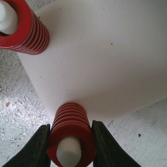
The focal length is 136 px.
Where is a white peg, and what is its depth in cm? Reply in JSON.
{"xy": [68, 153], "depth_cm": 6.9}
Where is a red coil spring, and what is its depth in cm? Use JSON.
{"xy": [70, 127], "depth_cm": 7.7}
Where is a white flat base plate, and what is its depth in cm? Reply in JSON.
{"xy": [114, 52], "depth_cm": 12.2}
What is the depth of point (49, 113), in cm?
13.2
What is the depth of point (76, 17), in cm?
11.9
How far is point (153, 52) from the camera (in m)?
0.121
